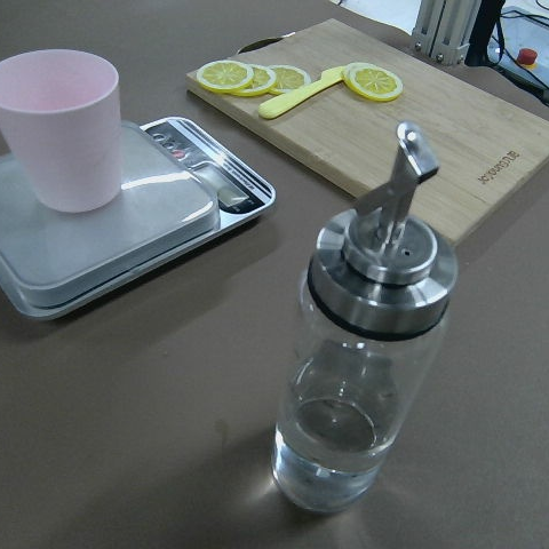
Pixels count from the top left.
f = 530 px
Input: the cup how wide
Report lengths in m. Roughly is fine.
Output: Around 0.07 m, I'd say.
